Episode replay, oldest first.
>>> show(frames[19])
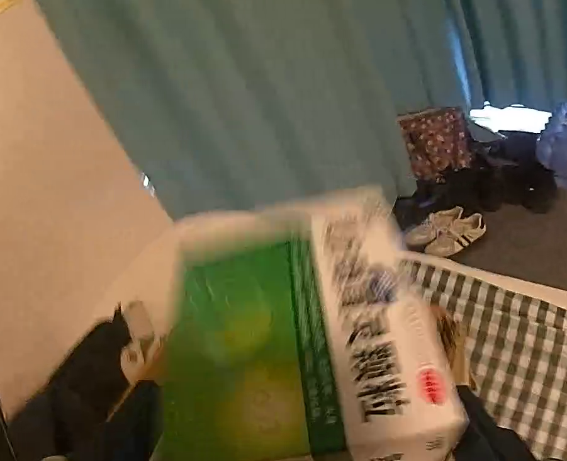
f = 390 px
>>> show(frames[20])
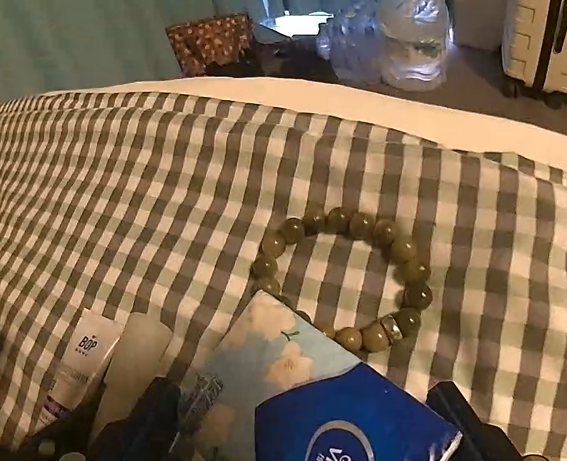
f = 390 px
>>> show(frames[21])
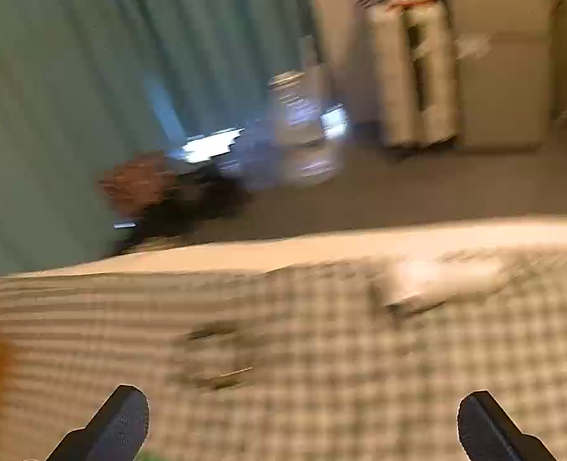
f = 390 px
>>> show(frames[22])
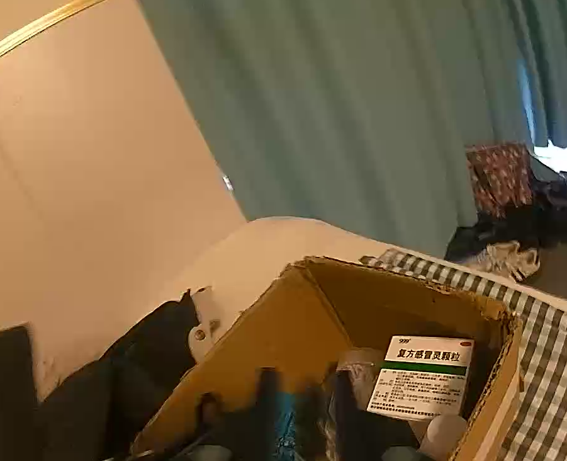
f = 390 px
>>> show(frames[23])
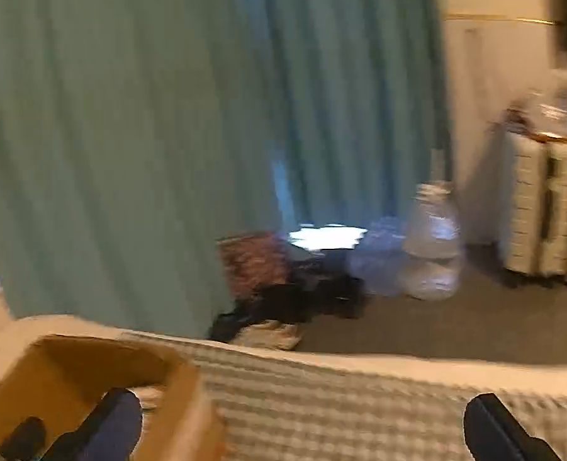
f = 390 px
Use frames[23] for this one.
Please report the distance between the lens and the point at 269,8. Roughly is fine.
1720 millimeters
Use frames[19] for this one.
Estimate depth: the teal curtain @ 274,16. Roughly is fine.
899 millimeters
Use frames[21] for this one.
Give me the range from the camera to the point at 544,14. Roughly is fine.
1048 millimeters
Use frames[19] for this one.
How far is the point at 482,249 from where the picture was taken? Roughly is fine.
1172 millimeters
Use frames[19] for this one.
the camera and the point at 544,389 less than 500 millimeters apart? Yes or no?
yes
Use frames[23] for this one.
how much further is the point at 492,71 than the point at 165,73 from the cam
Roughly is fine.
411 millimeters
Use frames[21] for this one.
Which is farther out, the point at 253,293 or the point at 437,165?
the point at 437,165
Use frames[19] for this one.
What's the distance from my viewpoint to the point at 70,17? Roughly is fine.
598 millimeters
